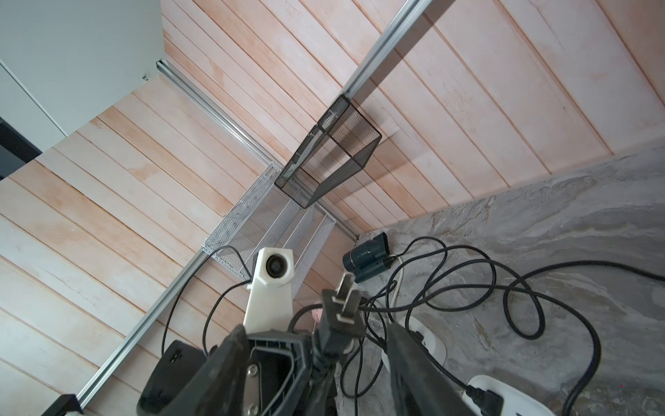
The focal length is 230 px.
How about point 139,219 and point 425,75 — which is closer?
point 425,75

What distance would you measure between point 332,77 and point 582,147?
1.589ft

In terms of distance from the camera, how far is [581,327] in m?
0.276

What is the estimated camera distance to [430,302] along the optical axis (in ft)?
1.550

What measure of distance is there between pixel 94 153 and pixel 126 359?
56.1cm

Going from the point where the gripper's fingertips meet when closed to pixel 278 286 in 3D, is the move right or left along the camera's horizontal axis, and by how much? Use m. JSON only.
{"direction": "left", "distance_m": 0.039}

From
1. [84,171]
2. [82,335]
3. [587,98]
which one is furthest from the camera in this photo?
[84,171]

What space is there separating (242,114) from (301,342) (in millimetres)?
814

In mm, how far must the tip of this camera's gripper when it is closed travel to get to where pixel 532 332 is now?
372

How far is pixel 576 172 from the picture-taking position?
1.290 ft

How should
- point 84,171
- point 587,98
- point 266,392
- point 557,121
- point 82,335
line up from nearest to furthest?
point 266,392
point 587,98
point 557,121
point 82,335
point 84,171

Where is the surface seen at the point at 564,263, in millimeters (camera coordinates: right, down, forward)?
(345, 77, 325)

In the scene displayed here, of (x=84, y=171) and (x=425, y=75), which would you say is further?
(x=84, y=171)

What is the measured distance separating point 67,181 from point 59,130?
13.1cm

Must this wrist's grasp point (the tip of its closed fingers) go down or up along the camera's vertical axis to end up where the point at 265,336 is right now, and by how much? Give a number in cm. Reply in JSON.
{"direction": "down", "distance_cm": 4.1}

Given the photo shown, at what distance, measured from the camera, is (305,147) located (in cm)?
65.7

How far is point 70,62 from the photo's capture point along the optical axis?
568 millimetres

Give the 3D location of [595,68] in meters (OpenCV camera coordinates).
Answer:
(0.392, -0.180, 0.329)

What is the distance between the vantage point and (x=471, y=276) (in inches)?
16.99

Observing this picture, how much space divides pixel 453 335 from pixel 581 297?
17.3 cm

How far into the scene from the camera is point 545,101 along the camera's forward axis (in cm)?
38.3

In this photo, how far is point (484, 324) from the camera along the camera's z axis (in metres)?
0.364

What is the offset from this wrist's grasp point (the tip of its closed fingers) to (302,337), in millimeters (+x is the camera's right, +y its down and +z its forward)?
(-12, 34, 65)

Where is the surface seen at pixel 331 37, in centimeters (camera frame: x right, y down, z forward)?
(2.7, -33.0, 49.3)

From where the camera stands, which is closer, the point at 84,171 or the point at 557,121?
the point at 557,121

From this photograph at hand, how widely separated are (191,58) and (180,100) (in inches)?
5.83

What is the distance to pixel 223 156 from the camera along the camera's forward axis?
849 millimetres
